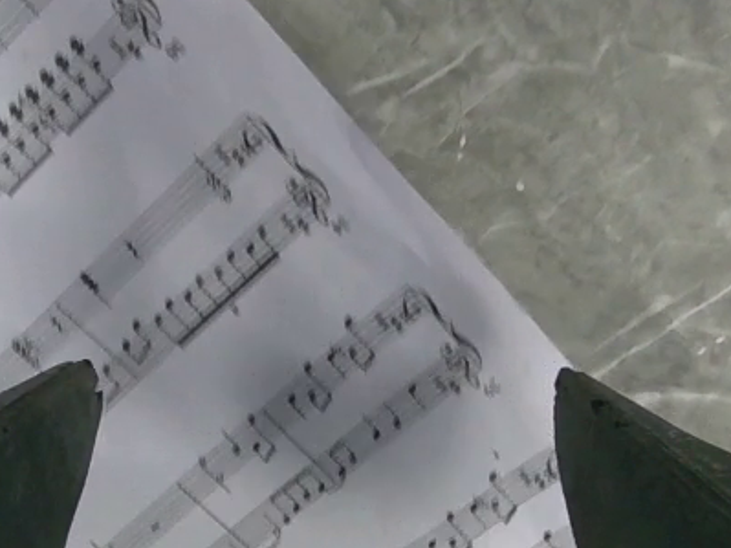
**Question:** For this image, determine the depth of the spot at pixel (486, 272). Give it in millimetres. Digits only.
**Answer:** 253

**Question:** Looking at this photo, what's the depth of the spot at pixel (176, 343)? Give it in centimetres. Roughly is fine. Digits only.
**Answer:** 22

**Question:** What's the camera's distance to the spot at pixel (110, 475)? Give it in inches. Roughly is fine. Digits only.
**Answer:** 9

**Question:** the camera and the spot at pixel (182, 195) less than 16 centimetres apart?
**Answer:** Nope

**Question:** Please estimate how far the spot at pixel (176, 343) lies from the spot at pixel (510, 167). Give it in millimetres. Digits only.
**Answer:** 112

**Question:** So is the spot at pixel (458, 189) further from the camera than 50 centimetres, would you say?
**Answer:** Nope

